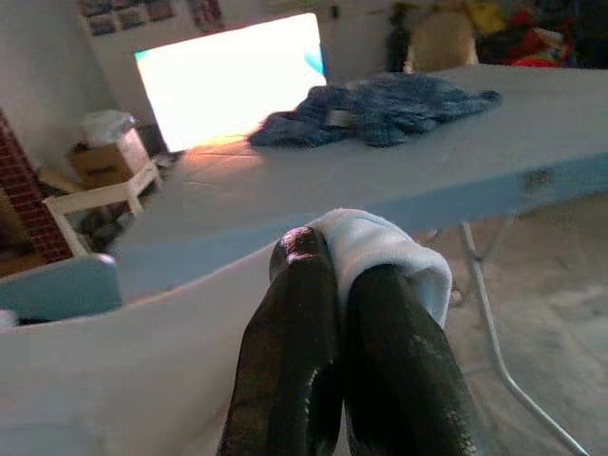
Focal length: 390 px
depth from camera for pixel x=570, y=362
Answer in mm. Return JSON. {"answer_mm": 968}
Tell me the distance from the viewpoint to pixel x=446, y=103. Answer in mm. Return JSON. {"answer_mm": 532}
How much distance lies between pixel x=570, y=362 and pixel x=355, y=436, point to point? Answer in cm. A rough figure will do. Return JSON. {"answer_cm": 116}
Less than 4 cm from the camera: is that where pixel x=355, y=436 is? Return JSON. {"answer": false}
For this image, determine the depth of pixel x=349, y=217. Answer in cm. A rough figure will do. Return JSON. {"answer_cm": 9}
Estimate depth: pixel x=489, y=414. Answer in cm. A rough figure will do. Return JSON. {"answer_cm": 89}
